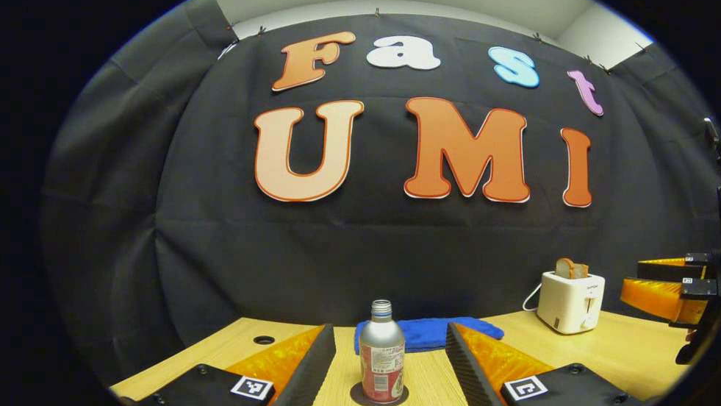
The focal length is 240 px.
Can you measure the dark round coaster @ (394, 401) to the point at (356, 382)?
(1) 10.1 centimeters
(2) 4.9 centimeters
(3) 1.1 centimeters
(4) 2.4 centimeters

1

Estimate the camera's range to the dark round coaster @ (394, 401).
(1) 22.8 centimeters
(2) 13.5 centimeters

1

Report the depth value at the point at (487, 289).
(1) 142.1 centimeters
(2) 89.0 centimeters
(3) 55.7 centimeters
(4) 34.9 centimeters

3

